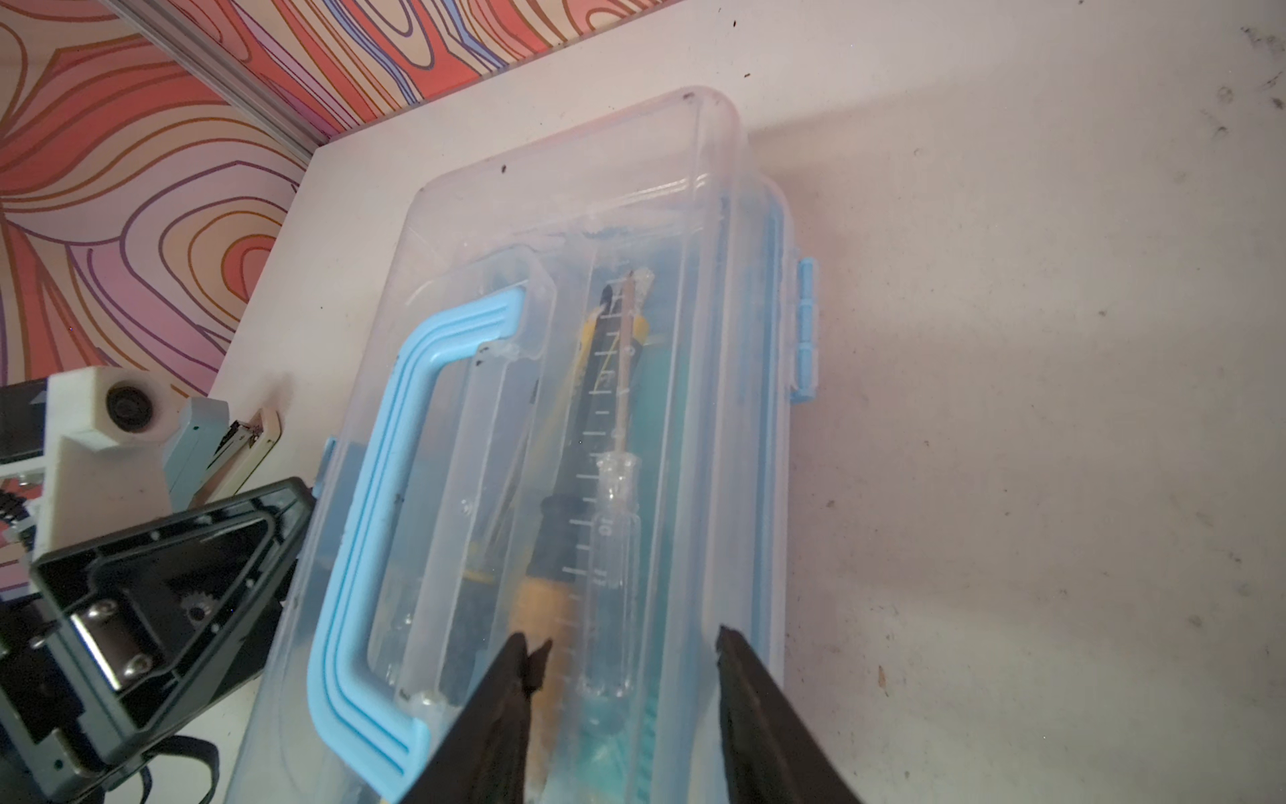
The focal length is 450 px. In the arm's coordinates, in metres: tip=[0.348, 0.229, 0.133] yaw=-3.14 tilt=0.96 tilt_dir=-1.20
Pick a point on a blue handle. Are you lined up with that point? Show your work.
Blue handle: at (376, 521)
Where the gripper would land if lowered vertically: (664, 646)
Gap right in the picture ≈ -0.084 m
Gap up in the picture ≈ 0.033 m
Picture right, in the arm's axes = (cos(yaw), sin(yaw)) = (cos(-3.14), sin(-3.14)) = (-1.000, -0.002)
Picture up, in the arm's axes = (-sin(yaw), cos(yaw)) = (0.002, -1.000)
Move = gap right × picture right + gap up × picture up = -0.084 × (-1.000, -0.002) + 0.033 × (0.002, -1.000) = (0.084, -0.033) m
Goal = tip + move = (0.348, 0.229) + (0.084, -0.033) = (0.432, 0.196) m
Length of the move = √(0.084² + (-0.033)²) = 0.090 m
Lined up (within 0.02 m)? 0.090 ≥ 0.02, so no
